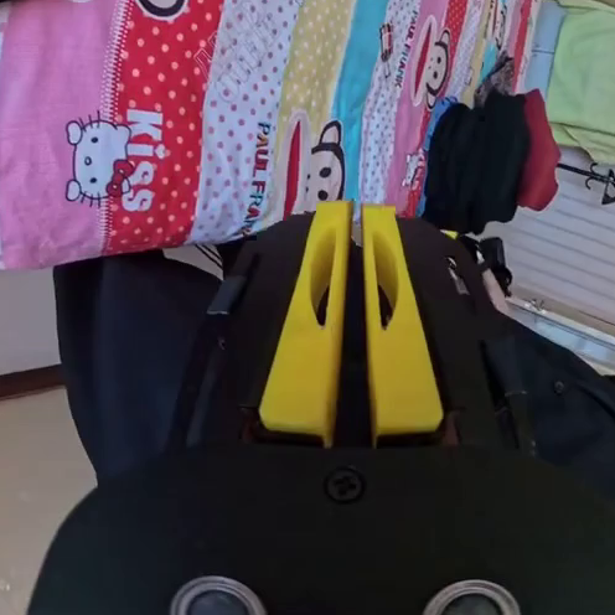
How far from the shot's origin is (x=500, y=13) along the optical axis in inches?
28.37

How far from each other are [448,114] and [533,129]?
0.821 ft

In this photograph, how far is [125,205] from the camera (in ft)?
1.16

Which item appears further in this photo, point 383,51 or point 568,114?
point 568,114

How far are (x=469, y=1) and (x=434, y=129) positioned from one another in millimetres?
378

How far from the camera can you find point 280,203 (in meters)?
0.51

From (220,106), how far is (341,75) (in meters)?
0.23

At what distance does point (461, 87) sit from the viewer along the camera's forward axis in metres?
0.76

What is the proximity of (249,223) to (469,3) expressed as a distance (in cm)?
81.7

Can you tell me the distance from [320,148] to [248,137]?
0.483 feet

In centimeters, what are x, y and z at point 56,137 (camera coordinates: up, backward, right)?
(14.2, -26.3, -24.9)

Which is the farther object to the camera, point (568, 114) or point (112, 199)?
point (568, 114)

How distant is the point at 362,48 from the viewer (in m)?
0.47

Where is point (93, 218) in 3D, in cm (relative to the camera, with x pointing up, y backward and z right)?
(8.2, -34.0, -23.7)

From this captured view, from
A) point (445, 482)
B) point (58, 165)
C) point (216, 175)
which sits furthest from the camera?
point (216, 175)

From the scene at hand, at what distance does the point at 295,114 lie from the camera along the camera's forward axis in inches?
17.64

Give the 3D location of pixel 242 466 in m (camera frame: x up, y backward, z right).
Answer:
(-0.028, -0.059, -0.012)

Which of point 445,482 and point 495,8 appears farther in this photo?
point 495,8

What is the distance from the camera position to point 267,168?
17.99 inches

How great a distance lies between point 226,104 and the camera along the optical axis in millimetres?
371

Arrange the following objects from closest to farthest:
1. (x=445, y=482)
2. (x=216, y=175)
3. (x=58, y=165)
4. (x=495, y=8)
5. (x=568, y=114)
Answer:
(x=445, y=482) → (x=58, y=165) → (x=216, y=175) → (x=495, y=8) → (x=568, y=114)

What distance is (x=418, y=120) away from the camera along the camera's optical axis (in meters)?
0.68

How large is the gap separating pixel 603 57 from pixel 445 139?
1.71 metres
